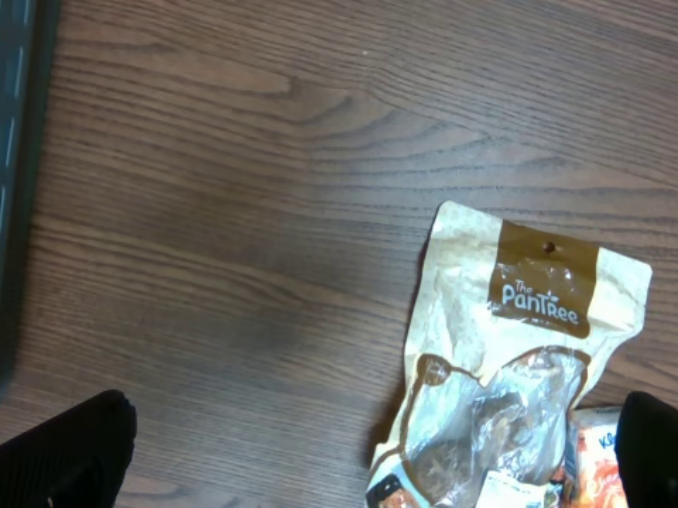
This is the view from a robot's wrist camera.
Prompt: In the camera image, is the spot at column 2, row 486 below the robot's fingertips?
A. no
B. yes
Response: B. yes

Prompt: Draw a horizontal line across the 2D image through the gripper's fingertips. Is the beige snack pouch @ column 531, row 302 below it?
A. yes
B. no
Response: B. no

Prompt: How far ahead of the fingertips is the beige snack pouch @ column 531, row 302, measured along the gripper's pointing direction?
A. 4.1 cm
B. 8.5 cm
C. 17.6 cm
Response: C. 17.6 cm

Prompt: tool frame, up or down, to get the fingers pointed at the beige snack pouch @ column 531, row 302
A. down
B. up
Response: A. down

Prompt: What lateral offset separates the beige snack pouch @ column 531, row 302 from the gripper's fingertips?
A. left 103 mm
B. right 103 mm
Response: B. right 103 mm

